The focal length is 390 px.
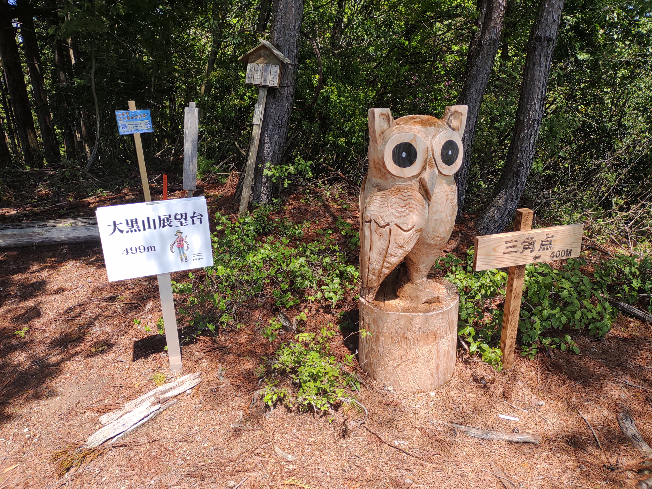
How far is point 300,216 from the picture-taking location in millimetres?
5504

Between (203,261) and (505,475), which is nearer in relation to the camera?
(505,475)

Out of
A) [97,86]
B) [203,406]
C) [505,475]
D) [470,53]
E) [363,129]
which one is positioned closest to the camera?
[505,475]

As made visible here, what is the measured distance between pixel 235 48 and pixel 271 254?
4.44 meters

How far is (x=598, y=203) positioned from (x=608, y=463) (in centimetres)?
448

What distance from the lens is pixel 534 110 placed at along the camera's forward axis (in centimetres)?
484

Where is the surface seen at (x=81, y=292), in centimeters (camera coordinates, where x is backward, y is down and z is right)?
(-439, 54, -273)

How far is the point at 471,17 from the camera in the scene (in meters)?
5.92

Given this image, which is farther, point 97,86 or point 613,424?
point 97,86

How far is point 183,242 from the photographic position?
293cm

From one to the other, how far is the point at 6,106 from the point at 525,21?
14926mm

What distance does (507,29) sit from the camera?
5.86 meters

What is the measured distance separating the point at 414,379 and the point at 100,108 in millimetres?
8338

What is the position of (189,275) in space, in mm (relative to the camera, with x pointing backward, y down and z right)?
(-3879, 302, -1346)

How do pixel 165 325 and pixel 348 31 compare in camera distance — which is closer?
pixel 165 325

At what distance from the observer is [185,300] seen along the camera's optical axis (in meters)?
4.08

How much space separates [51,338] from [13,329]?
1.62ft

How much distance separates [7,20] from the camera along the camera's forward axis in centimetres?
808

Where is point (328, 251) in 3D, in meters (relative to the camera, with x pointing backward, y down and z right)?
(-4.60, 0.08, 0.03)

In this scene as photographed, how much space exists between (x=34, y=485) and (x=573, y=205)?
688cm

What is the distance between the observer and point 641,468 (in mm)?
2518

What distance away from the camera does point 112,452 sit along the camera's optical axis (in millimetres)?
2590

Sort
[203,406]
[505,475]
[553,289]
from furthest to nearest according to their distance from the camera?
1. [553,289]
2. [203,406]
3. [505,475]
